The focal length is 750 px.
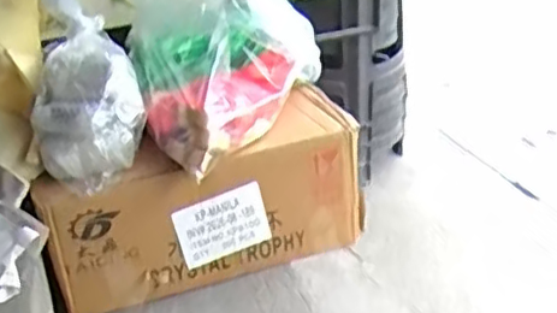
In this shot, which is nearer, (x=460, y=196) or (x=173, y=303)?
(x=173, y=303)

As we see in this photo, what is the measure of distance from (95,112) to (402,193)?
1.176 meters

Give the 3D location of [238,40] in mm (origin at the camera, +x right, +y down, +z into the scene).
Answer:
(-70, -204, 1331)

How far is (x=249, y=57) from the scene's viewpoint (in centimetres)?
135.4

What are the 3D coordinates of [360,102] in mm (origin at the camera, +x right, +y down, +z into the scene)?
(212, -139, 1972)

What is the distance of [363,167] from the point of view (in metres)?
2.049

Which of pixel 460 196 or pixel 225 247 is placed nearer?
pixel 225 247

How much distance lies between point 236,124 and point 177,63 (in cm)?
18.6

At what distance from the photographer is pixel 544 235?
198.1 centimetres

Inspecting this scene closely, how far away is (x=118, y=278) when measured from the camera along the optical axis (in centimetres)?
127.7

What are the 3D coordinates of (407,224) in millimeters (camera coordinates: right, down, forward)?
(335, 178, 1978)

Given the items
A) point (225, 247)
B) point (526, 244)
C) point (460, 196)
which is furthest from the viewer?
point (460, 196)

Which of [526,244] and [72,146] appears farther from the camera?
[526,244]

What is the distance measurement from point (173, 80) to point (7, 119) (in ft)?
1.023

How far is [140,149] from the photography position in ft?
4.018

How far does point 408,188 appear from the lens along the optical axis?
84.98 inches

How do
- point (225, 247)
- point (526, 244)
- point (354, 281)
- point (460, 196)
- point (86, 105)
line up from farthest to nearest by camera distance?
point (460, 196), point (526, 244), point (354, 281), point (225, 247), point (86, 105)

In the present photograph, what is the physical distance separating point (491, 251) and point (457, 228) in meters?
0.126

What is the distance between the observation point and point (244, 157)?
125.1cm

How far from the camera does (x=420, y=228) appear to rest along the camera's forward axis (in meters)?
1.962

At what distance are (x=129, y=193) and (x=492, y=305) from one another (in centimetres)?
86.8

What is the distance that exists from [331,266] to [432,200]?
0.476 m

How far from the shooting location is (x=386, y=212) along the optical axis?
2.021 m
